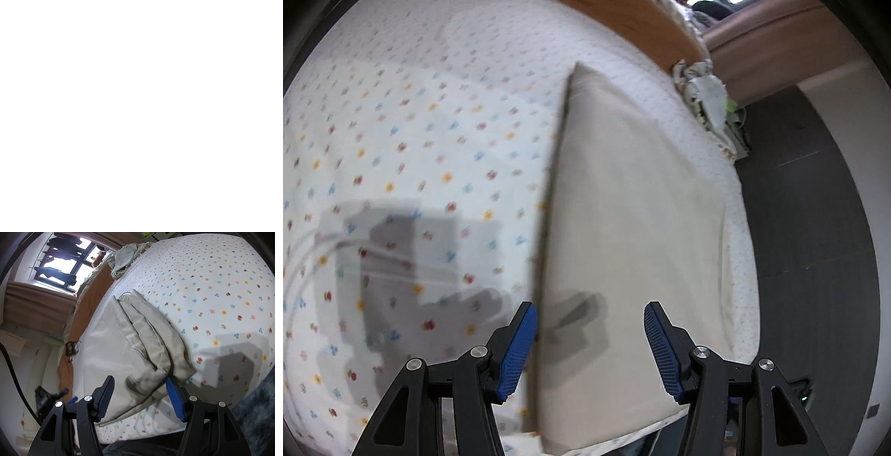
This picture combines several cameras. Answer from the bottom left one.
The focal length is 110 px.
The image puts the spot at pixel [168, 334] at a depth of 140mm.
Along the camera's viewing axis, the orange blanket located at [89, 300] is 794mm out.
The spot at pixel [134, 269] has a depth from the camera of 384mm.
